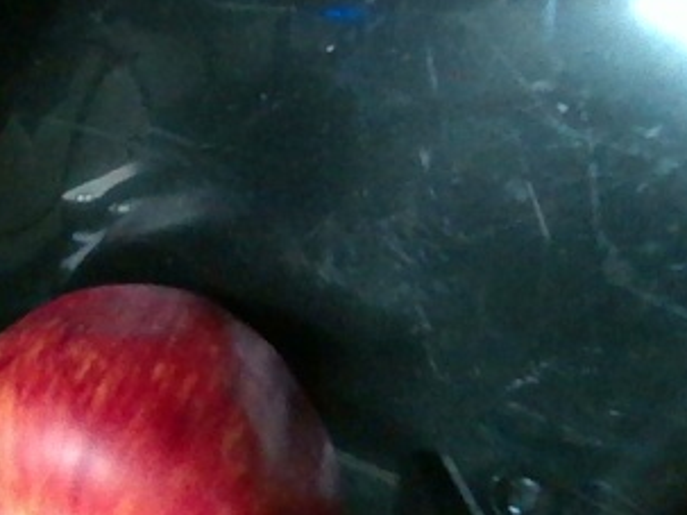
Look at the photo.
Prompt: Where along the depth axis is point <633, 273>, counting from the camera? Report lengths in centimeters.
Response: I'd say 16.7 centimeters.

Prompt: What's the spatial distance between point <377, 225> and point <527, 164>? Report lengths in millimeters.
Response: Just about 29 millimeters.

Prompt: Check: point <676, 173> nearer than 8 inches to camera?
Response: yep

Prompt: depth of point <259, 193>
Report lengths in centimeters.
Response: About 16.5 centimeters.

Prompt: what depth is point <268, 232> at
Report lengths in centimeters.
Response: Looks like 16.7 centimeters.

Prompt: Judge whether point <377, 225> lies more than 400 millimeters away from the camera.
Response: nope

